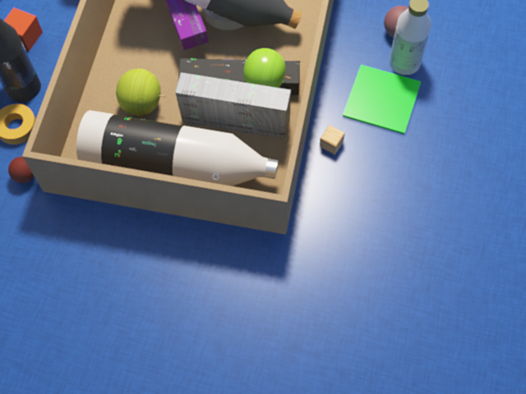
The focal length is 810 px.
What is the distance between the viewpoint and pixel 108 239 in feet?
4.158

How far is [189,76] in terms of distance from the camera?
1278 millimetres

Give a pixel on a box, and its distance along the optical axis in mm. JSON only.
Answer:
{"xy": [233, 105], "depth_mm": 1268}

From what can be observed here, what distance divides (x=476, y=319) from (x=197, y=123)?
54.6 cm

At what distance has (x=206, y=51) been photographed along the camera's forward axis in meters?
1.417

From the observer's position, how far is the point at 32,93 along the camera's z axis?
1.371 metres

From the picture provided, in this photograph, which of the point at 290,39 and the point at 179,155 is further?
the point at 290,39

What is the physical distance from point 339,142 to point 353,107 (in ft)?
0.289

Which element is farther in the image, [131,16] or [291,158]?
[131,16]

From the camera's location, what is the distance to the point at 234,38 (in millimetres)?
1428

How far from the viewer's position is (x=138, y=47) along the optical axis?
142.3 cm

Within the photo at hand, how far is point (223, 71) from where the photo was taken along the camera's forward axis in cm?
135.5

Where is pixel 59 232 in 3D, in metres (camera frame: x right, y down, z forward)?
(-0.321, 0.056, 1.274)

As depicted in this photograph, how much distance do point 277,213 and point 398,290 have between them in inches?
8.63

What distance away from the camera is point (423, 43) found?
1.324 metres

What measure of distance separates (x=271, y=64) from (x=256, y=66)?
0.025 meters

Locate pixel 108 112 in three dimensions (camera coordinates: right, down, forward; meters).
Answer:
(-0.263, -0.144, 1.366)

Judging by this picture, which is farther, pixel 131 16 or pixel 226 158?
pixel 131 16
